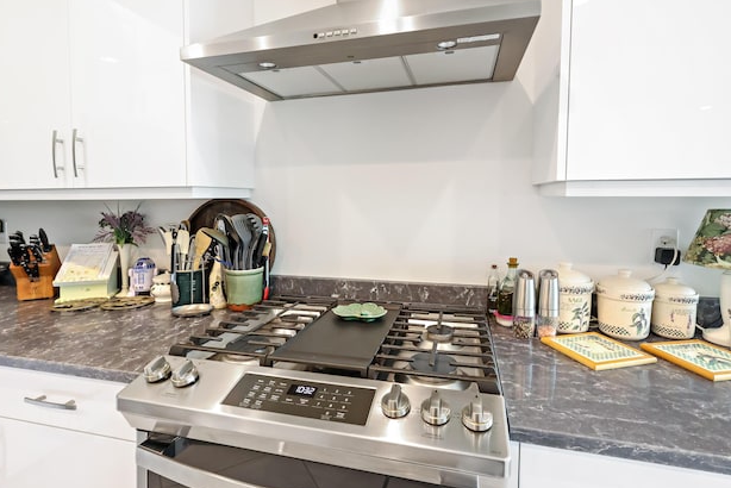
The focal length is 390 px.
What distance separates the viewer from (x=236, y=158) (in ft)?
4.89

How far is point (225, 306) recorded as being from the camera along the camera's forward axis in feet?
4.67

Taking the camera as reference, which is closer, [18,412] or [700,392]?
[700,392]

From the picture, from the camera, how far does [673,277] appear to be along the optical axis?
116cm

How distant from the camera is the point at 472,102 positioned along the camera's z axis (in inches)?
52.9

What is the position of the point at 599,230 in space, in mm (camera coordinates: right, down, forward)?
(774, -45, 1271)

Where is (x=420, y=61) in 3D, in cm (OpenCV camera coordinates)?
(16, -52, 109)

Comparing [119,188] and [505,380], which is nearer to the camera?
[505,380]

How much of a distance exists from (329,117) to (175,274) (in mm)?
807

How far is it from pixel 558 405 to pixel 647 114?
703 mm

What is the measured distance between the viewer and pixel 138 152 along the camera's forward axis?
4.32ft

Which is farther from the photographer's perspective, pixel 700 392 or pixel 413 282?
pixel 413 282

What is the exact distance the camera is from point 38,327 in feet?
4.03

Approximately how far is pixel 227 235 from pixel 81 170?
57 cm

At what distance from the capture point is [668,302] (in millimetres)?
1095

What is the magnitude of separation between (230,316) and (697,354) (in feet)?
4.41

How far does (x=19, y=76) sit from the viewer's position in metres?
1.42

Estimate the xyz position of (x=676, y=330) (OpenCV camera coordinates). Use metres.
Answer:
(0.88, 0.25, 1.09)

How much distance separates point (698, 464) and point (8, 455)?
1.56m

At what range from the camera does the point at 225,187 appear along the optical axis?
4.77 ft

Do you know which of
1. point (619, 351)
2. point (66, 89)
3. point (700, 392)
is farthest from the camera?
point (66, 89)

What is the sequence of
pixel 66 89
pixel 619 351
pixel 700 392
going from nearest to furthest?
pixel 700 392 → pixel 619 351 → pixel 66 89

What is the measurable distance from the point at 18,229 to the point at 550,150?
2.48 metres
